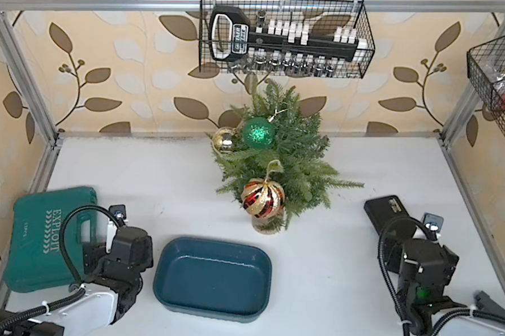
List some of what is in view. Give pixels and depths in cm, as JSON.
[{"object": "green glitter ball ornament", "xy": [259, 133], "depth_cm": 71.8}, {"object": "gold shiny ball ornament", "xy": [225, 140], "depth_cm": 79.8}, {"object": "socket set black holder", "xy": [231, 37], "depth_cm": 86.8}]
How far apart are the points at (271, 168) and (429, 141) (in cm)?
77.6
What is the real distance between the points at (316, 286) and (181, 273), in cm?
30.5
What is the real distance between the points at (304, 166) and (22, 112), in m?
0.796
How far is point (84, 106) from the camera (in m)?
1.206
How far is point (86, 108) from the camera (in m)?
1.210
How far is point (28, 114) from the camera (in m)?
1.169
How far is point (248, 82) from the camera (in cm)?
114.0
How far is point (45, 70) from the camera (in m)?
1.101
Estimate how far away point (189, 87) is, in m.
1.136
